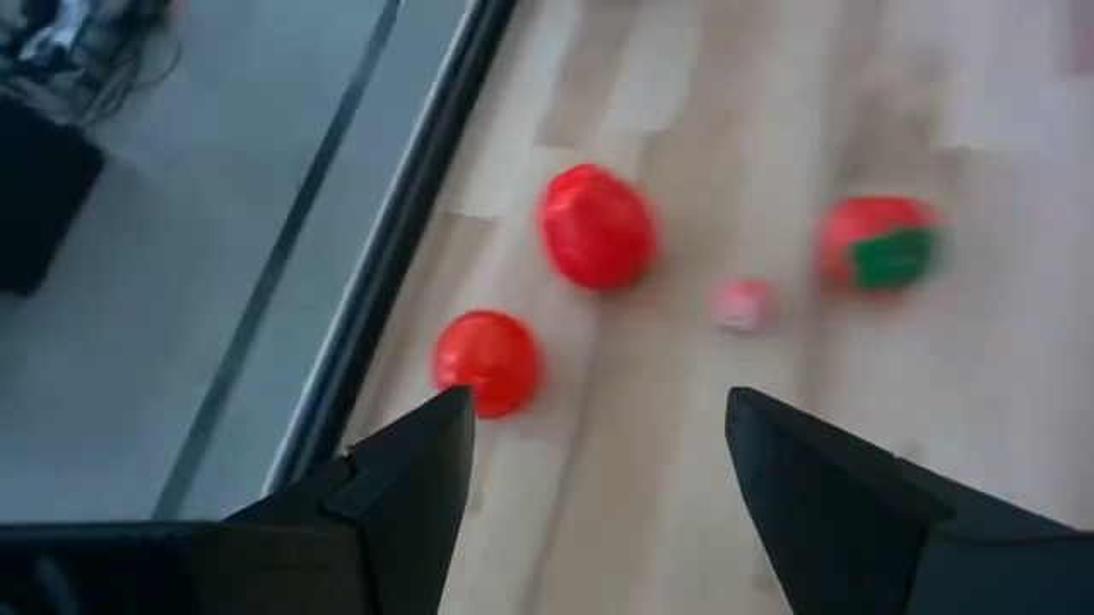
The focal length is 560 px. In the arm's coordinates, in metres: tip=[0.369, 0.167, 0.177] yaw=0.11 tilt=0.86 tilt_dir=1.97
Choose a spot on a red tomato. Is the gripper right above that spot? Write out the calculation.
Red tomato: pixel (599, 236)
Going straight down, the gripper lands at: (692, 510)
Offset right in the image ≈ -0.024 m
Offset up in the image ≈ 0.117 m
Image right, in the arm's axes = (cos(yaw), sin(yaw)) = (cos(0.11), sin(0.11)) = (0.994, 0.110)
Image up, in the arm's axes = (-sin(yaw), cos(yaw)) = (-0.110, 0.994)
Move = offset right × image right + offset up × image up = -0.024 × (0.994, 0.110) + 0.117 × (-0.110, 0.994) = (-0.037, 0.114) m
Target = tip + move = (0.369, 0.167) + (-0.037, 0.114) = (0.332, 0.281) m
Distance to move = √((-0.037)² + 0.114²) = 0.120 m
Lined up (within 0.02 m)? 0.120 ≥ 0.02, so no
